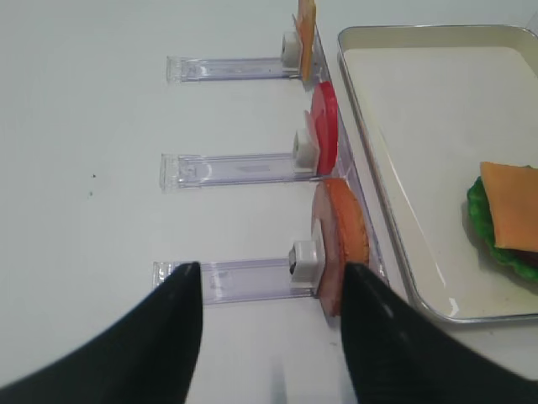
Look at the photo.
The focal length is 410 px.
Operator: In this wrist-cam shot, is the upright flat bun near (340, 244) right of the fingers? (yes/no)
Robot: Yes
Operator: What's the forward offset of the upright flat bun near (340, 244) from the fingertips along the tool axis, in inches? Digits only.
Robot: 5.0
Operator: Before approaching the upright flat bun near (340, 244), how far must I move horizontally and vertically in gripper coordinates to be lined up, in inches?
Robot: 1.8 right / 2.4 down
